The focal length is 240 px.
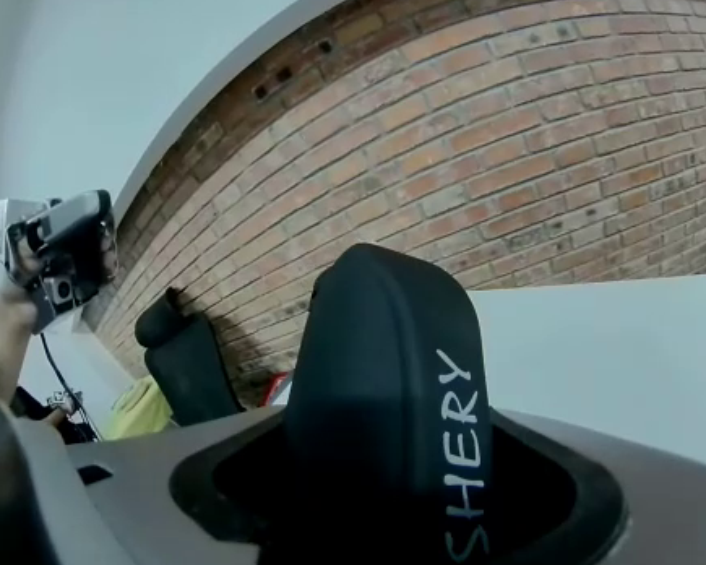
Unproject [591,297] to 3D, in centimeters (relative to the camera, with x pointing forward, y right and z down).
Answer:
(28.5, 38.0, 2.2)

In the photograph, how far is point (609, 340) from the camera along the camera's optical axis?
21.9 cm

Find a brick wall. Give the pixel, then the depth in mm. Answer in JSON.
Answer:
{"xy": [563, 117], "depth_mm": 393}

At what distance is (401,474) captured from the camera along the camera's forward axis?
63mm

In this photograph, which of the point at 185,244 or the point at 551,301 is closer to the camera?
the point at 551,301

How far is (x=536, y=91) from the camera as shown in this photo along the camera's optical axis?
1.268 feet

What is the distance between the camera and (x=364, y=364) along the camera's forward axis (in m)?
0.09

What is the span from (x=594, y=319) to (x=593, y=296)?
0.05 meters

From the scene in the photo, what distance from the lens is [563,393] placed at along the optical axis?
21.3 cm

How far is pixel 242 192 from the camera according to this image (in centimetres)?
69.1

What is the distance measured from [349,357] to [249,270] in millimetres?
818

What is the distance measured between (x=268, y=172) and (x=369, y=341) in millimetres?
685

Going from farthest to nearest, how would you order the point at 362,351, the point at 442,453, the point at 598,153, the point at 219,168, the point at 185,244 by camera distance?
the point at 185,244 → the point at 219,168 → the point at 598,153 → the point at 362,351 → the point at 442,453

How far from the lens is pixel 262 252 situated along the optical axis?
777mm

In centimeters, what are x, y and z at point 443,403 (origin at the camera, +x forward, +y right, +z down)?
(7.6, 3.1, 4.2)

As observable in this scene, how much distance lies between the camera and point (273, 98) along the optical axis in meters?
0.54

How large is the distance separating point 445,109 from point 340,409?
624 millimetres

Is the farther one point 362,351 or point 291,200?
point 291,200
